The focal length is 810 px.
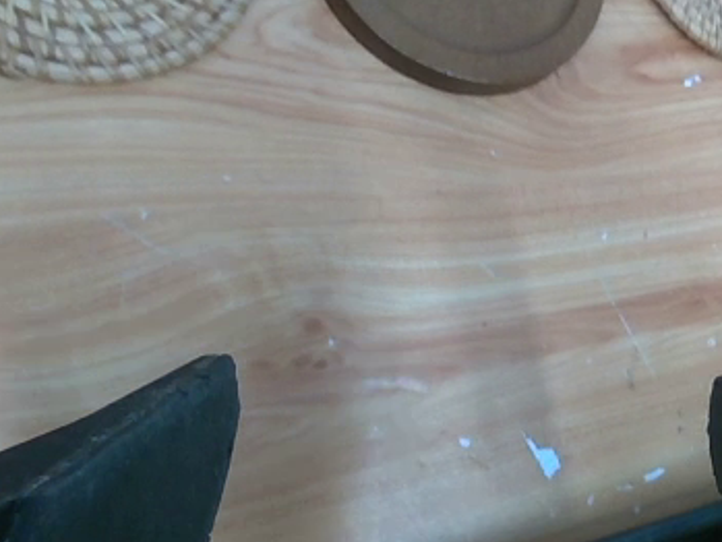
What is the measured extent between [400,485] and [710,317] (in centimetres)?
13.2

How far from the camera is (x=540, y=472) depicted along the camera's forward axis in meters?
0.25

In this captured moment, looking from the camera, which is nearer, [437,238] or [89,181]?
[89,181]

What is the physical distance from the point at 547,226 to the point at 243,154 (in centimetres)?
10.2

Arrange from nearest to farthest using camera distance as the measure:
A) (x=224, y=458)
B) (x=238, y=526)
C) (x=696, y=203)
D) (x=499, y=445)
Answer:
1. (x=224, y=458)
2. (x=238, y=526)
3. (x=499, y=445)
4. (x=696, y=203)

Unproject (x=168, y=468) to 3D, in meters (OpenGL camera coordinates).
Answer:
(-0.027, -0.029, -0.121)

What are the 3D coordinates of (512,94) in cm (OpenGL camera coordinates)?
(5.2, 6.1, -27.7)

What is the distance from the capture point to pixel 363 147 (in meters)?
0.26

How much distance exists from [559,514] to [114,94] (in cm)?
18.3

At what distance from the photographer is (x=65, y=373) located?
221mm

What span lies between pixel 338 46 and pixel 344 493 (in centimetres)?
13.8

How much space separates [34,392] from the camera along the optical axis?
0.22 m

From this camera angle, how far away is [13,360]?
21.8 cm

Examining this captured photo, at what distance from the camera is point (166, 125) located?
0.794ft

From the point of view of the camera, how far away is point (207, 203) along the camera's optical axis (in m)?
0.24

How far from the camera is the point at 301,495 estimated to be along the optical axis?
0.752 feet

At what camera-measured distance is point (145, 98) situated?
0.793ft

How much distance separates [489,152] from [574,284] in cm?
5.3

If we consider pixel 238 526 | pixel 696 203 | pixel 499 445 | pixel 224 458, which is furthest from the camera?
pixel 696 203

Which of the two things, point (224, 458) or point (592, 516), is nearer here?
point (224, 458)

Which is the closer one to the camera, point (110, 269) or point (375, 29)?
point (110, 269)

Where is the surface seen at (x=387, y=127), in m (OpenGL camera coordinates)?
(0.009, 0.046, -0.261)
